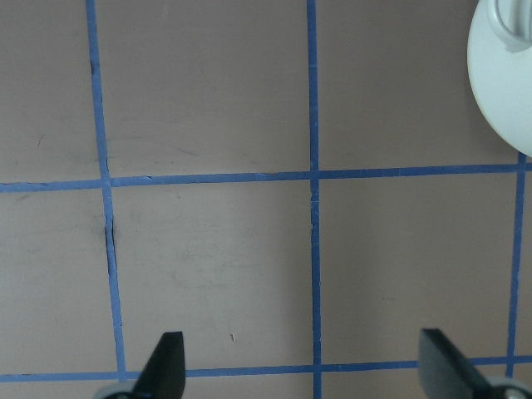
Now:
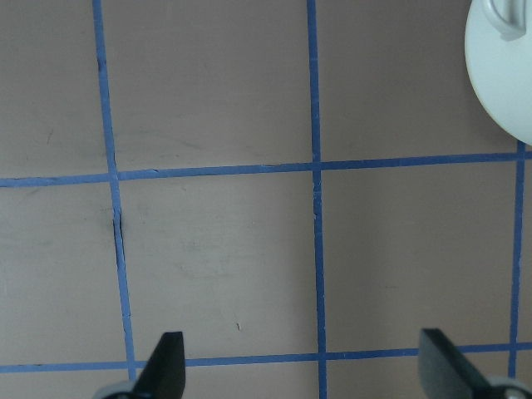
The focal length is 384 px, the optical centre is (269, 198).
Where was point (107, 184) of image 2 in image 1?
[99, 190]
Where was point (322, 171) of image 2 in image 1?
[320, 180]
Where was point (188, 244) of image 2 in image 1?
[182, 253]
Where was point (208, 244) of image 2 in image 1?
[202, 253]
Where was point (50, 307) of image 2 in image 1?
[39, 315]
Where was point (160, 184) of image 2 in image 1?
[153, 191]
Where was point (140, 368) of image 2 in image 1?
[131, 379]
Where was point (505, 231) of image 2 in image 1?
[505, 243]
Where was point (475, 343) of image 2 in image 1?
[472, 356]
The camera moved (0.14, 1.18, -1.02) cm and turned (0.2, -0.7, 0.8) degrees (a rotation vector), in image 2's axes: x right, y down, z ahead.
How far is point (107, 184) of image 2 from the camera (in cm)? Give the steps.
In image 1: (99, 190)
Lens distortion: small
Corrected for the turn = (99, 190) rotated by (-0.2, 0.7, -0.8) degrees = (105, 194)
Disparity in y = 194 - 184 = 10 px
Pixels from centre = 194 - 198 = -4 px
Depth = (focal length * move down - pixels from centre * move ahead) / disparity = (384 * 1.18 - (-4) * (-1.02)) / 10 = (453.12 - 4.08) / 10 = 449.04 / 10 = 44.9 cm
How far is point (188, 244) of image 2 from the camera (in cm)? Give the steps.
In image 1: (182, 253)
Lens distortion: small
Corrected for the turn = (182, 253) rotated by (-0.2, 0.7, -0.8) degrees = (188, 255)
Disparity in y = 255 - 244 = 11 px
Pixels from centre = 255 - 198 = 57 px
Depth = (focal length * move down - pixels from centre * move ahead) / disparity = (384 * 1.18 - 57 * (-1.02)) / 11 = (453.12 - (-58.14)) / 11 = 511.26 / 11 = 46.5 cm
